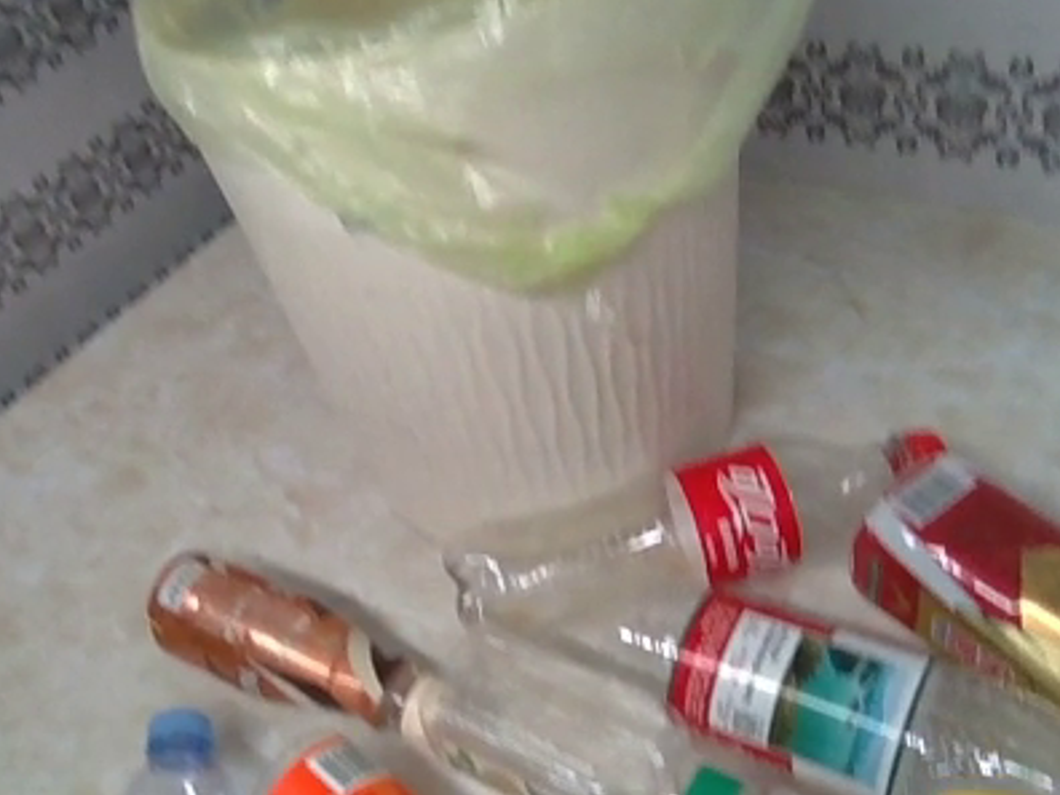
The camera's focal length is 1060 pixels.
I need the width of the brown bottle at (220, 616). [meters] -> 0.053 m
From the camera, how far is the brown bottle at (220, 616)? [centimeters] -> 51.6 cm
